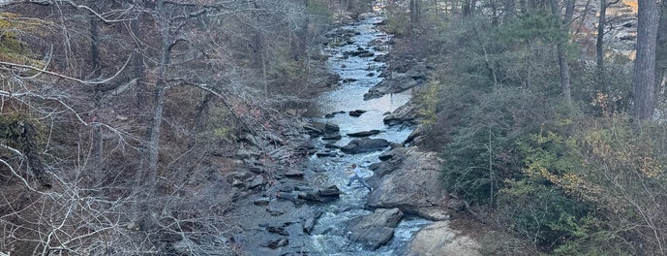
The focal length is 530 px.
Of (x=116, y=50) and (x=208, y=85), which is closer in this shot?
(x=208, y=85)

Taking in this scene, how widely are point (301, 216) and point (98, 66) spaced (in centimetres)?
785

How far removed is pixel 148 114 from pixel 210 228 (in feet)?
12.6

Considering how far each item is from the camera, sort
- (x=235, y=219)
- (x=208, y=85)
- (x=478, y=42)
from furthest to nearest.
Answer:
(x=478, y=42), (x=235, y=219), (x=208, y=85)

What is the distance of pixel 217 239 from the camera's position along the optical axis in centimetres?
1304

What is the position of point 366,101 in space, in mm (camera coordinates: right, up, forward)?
(1869, 1512, 30151)

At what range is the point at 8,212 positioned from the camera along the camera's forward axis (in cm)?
1072

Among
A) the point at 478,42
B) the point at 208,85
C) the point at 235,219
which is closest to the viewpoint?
the point at 208,85

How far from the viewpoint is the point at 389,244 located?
14984mm

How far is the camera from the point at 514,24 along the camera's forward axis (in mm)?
17153

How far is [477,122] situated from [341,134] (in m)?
9.58

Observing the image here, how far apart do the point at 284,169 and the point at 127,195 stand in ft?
26.3

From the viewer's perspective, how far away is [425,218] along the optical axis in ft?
53.3

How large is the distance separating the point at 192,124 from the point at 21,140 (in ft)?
21.9

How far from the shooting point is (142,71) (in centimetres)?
1594

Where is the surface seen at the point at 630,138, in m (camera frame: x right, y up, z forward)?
(6.63, -0.23, 11.87)

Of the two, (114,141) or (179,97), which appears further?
(179,97)

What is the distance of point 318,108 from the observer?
95.1ft

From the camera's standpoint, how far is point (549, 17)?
53.4 ft

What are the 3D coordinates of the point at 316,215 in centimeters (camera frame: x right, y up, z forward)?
(-55, -278, 1682)

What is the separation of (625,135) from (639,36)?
5.65 metres

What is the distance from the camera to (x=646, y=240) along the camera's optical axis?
9.86m

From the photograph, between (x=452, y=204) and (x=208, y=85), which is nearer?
(x=208, y=85)
